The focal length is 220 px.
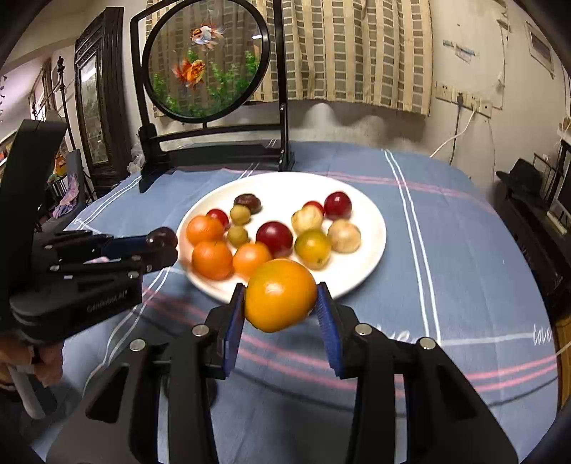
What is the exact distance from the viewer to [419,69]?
543mm

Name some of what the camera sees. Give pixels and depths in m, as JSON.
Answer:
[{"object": "orange", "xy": [280, 294], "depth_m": 0.103}]

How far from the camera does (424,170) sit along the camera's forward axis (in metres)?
0.390

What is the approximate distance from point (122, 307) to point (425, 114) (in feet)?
3.223

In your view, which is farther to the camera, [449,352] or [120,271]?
[449,352]

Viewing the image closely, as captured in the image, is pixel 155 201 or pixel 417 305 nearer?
pixel 417 305

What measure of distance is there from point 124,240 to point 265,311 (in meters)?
0.140

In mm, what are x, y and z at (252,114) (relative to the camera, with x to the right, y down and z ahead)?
(-151, -594, 976)

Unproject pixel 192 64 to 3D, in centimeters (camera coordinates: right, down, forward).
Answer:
(-17.9, -33.7, 31.4)

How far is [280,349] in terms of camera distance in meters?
0.169

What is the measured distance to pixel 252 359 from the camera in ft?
0.533

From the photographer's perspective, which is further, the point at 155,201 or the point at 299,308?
the point at 155,201

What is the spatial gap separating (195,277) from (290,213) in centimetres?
16.7

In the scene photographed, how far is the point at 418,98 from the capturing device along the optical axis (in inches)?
24.39

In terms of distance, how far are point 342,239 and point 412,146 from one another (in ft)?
3.002

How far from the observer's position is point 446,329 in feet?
0.505

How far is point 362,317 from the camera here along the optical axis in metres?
0.183

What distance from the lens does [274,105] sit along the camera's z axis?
35.57 inches
